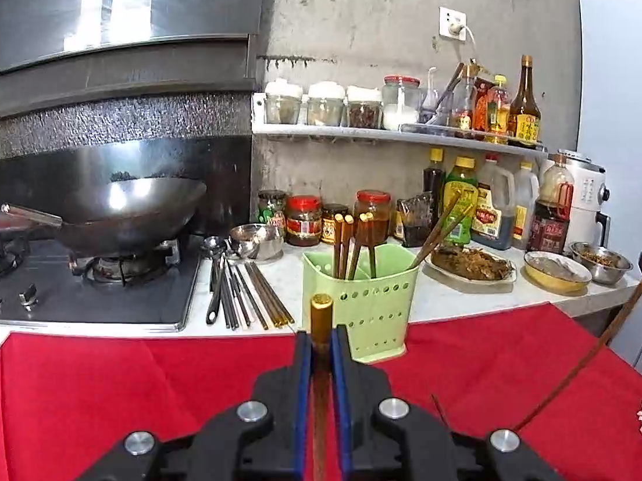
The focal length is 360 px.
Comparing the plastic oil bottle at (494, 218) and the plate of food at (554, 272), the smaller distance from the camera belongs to the plate of food.
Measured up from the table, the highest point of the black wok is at 0.160m.
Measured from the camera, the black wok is 0.546m away.
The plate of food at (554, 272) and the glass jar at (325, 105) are 0.640m apart.
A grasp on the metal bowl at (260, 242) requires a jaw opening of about 0.118m.
